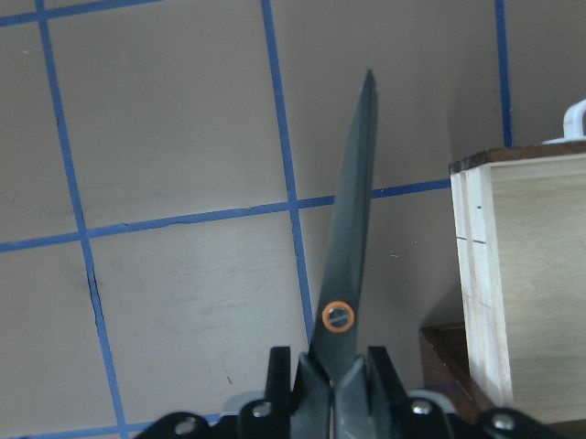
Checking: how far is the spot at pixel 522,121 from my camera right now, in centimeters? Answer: 45.8
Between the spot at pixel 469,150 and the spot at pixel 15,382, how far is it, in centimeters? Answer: 59.5
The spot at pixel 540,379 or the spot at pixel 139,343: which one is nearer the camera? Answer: spot at pixel 540,379
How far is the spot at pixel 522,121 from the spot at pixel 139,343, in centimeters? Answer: 49.9
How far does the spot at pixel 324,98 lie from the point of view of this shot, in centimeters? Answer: 45.9
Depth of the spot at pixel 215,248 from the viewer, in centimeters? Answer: 48.1
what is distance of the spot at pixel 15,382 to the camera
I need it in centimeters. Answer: 50.6
